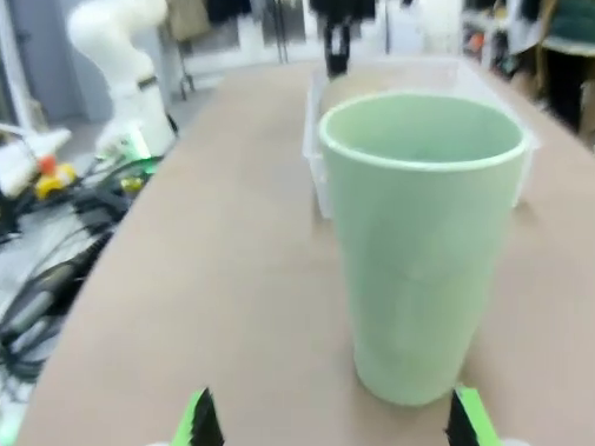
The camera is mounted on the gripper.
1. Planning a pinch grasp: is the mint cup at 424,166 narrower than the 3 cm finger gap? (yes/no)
no
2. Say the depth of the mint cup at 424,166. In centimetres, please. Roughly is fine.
13
